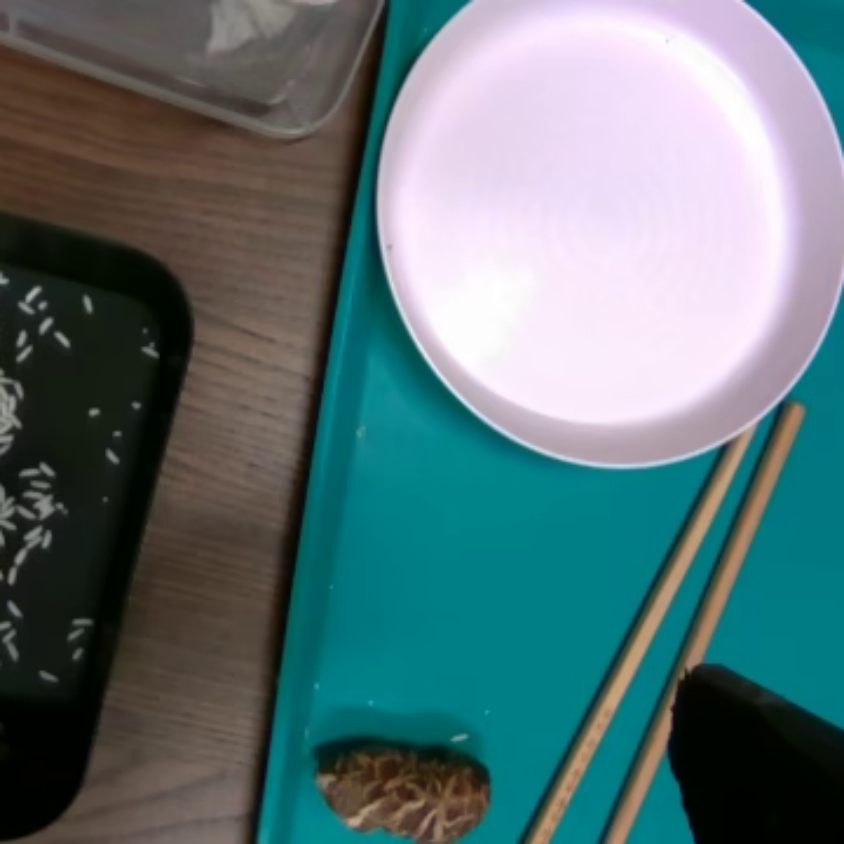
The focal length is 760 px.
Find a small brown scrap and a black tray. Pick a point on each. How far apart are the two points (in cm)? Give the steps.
Small brown scrap: pixel (411, 793), depth ≈ 26.2 cm
Black tray: pixel (19, 746), depth ≈ 26.4 cm
Difference in the image plane ≈ 13.7 cm
Depth difference = 26.4 - 26.2 = 0.2 cm
Distance = sqrt(difference in the image plane^2 + depth difference^2) = sqrt(13.7^2 + 0.2^2) = 13.7 cm
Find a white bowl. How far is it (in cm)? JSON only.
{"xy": [615, 198], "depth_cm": 29.4}
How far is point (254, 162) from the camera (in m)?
0.277
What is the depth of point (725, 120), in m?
0.299
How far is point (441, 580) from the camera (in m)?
0.289
